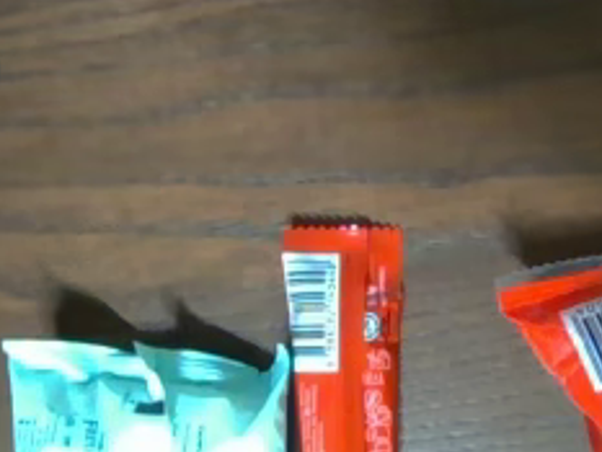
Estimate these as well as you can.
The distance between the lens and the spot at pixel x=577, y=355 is 0.19 m.
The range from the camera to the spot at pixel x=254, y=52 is 0.25 m.
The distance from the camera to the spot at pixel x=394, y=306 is 0.23 m.
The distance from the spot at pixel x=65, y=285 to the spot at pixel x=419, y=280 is 0.11 m.
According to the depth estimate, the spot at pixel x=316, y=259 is 0.23 m from the camera.
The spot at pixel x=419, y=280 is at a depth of 0.23 m.
